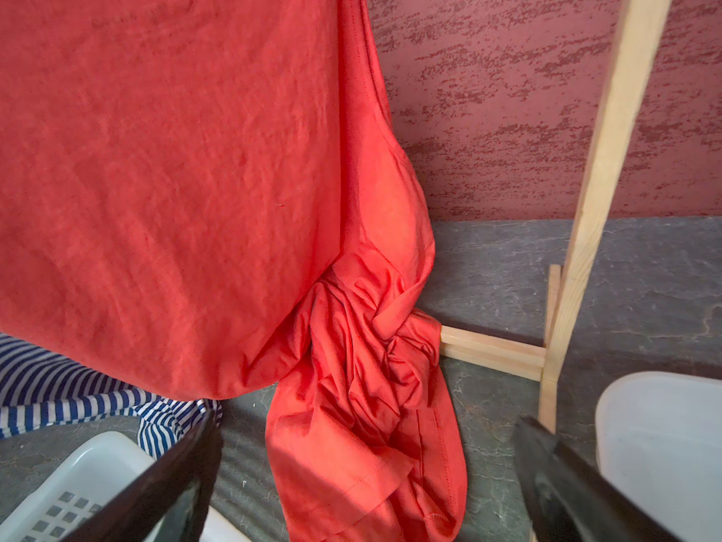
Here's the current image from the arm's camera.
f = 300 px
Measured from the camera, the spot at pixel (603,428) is 0.217 metres away.
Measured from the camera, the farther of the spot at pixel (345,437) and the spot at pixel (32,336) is the spot at pixel (345,437).
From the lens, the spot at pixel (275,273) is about 0.290 metres away.
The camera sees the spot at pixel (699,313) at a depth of 0.311 metres.
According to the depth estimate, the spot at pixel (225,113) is 0.219 metres from the camera.
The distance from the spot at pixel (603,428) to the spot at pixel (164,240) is 0.338 metres.
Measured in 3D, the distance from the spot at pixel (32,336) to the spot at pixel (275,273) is 0.163 metres.
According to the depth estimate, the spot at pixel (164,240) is 0.217 metres from the camera.
